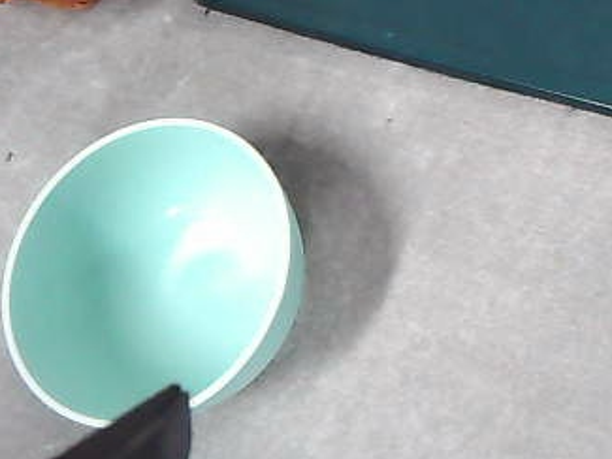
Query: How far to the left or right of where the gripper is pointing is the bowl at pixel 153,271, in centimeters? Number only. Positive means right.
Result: -11.8
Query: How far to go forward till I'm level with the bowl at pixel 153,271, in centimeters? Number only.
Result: 23.9
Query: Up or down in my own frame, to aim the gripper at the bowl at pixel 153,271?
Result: down
